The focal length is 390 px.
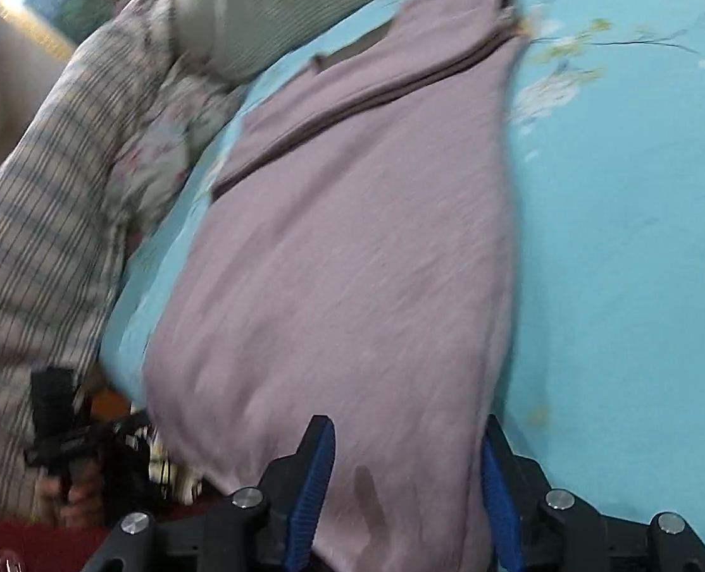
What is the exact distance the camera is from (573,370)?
112 mm

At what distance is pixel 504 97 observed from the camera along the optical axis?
0.210m

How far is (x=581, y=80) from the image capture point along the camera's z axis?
6.83 inches

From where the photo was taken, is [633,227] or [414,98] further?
[414,98]

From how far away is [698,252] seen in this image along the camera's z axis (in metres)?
0.096

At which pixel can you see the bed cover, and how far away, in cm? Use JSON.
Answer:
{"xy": [691, 225], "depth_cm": 10.2}

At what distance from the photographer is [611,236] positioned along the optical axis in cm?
12.5

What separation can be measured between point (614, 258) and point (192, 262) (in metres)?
0.405

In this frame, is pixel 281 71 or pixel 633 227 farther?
pixel 281 71

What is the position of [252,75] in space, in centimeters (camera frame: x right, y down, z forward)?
(-23.9, -48.1, 77.4)

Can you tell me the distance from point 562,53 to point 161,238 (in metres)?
0.699

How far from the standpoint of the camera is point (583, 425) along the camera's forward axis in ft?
0.328

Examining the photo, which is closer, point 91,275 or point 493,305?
point 493,305

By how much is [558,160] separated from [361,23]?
487 mm

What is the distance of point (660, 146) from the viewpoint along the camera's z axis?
12.4cm

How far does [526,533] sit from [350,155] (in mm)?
267

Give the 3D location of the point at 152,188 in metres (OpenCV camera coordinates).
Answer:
(-0.440, -0.221, 0.752)

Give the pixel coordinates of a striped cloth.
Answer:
(26,263)

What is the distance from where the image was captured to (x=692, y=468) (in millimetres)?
68
